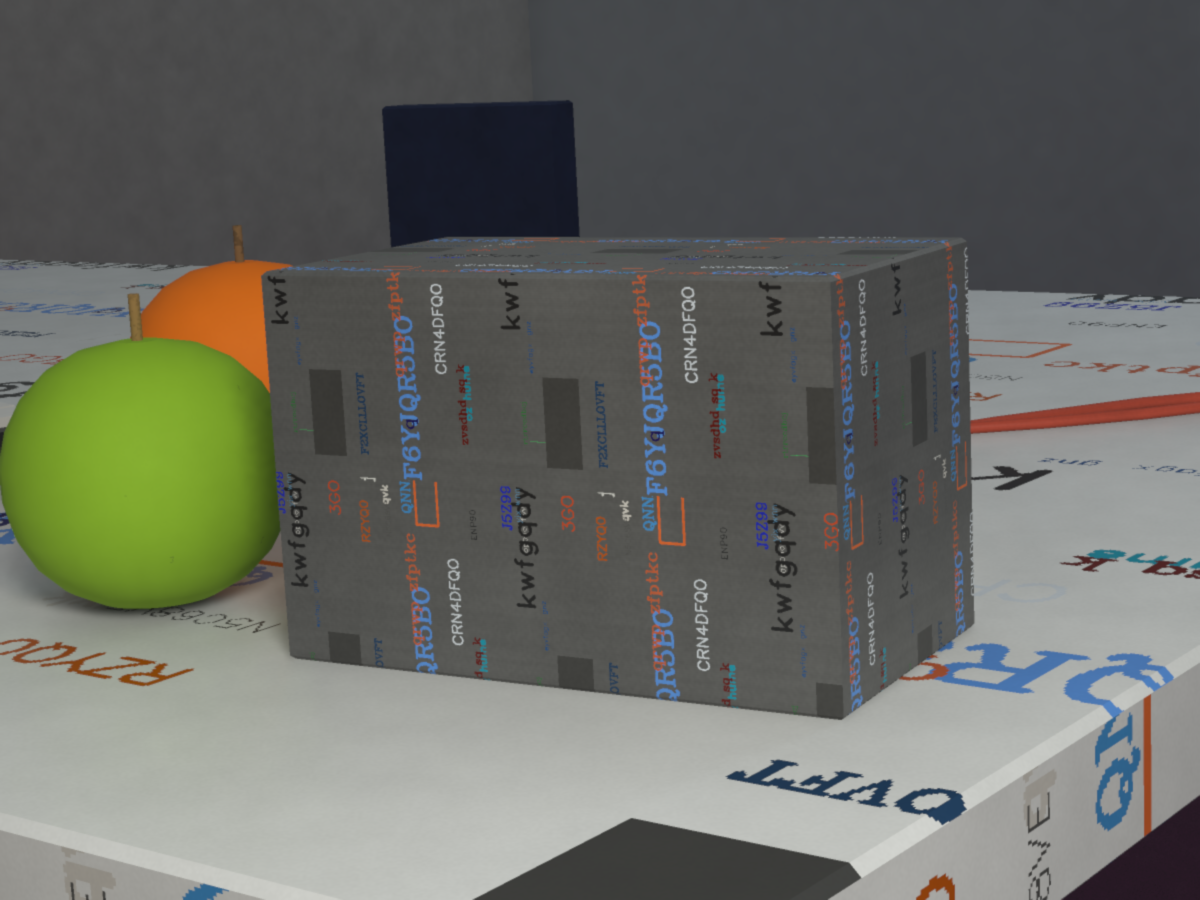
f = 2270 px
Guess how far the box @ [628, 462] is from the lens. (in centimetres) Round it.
Estimated at 41 cm.
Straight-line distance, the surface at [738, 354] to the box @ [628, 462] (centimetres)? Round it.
About 3 cm.
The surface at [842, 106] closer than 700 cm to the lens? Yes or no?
yes
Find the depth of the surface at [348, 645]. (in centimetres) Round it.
The camera is 45 cm from the surface at [348, 645].
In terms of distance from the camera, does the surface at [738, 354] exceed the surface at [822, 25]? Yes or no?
no
